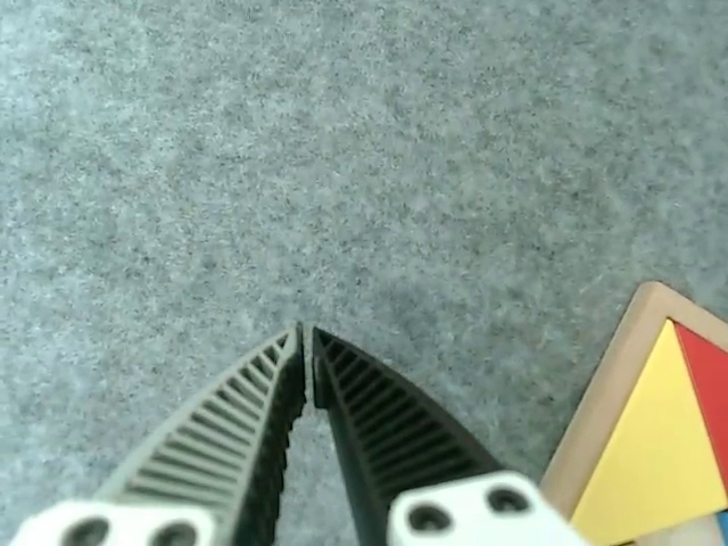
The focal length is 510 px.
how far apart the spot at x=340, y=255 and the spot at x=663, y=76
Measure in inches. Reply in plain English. The straight-line distance between the spot at x=340, y=255 and the spot at x=663, y=76 is 6.1 in.
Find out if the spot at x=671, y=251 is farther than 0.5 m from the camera no
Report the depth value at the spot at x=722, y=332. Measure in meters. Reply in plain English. The camera sees the spot at x=722, y=332 at a depth of 0.191 m.
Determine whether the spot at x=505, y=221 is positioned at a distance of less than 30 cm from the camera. yes
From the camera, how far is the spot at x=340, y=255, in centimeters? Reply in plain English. The z-distance from the camera to the spot at x=340, y=255 is 18.9 cm.
